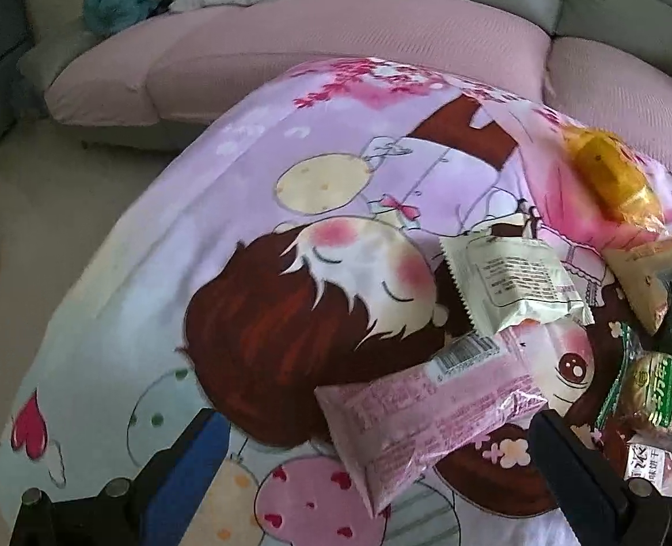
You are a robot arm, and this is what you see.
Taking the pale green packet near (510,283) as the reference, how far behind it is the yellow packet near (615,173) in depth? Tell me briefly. About 4.2 centimeters further away.
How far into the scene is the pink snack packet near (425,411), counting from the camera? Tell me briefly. Close to 12.9 centimeters.
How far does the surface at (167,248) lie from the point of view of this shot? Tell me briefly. Its depth is about 22.5 centimeters.
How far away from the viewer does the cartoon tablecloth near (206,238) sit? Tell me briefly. The cartoon tablecloth near (206,238) sits about 22.5 centimeters away.
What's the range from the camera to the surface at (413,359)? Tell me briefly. Estimated at 17.7 centimeters.
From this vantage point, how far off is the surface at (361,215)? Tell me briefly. Close to 22.1 centimeters.
